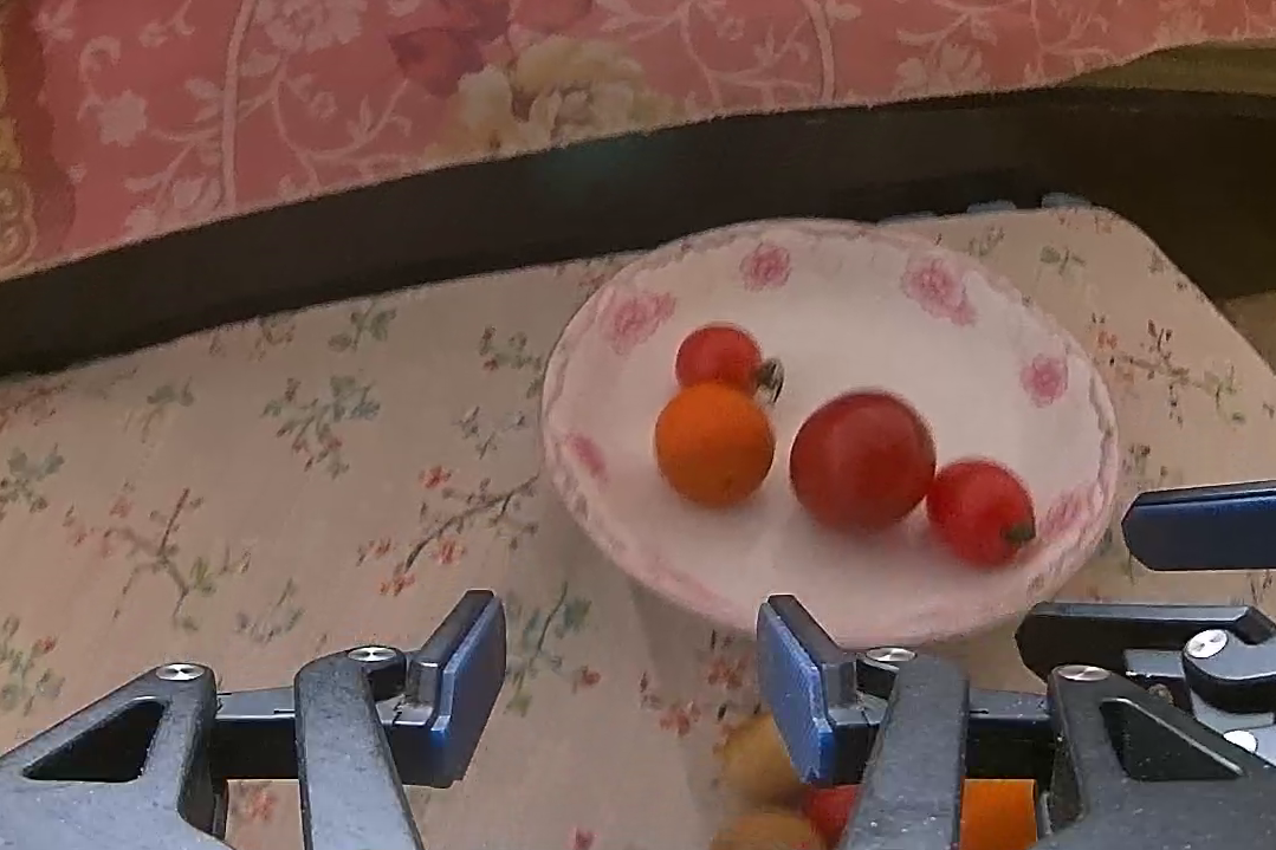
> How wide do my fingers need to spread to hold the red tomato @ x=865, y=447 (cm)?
4.1 cm
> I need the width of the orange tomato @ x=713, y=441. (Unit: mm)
36 mm
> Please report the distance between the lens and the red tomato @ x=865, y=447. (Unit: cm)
23.9 cm
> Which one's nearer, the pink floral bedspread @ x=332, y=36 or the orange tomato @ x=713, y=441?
the orange tomato
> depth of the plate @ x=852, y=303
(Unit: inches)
12.8 in
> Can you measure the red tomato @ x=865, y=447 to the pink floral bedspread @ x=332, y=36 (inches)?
9.5 in
